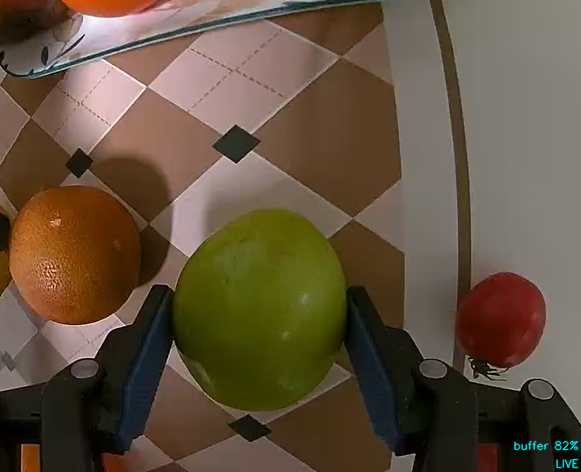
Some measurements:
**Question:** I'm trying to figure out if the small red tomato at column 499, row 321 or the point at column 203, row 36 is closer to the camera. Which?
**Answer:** small red tomato at column 499, row 321

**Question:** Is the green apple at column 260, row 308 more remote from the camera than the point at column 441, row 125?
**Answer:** no

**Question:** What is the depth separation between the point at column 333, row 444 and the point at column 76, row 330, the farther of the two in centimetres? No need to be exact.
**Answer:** 3

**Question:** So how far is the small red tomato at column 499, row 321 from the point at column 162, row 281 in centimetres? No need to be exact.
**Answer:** 13

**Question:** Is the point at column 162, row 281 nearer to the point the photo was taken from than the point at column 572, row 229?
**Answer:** no

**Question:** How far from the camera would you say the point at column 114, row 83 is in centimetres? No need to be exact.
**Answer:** 15

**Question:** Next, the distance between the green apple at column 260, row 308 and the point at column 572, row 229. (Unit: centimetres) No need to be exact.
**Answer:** 12

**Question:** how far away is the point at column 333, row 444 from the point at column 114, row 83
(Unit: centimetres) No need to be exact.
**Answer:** 19

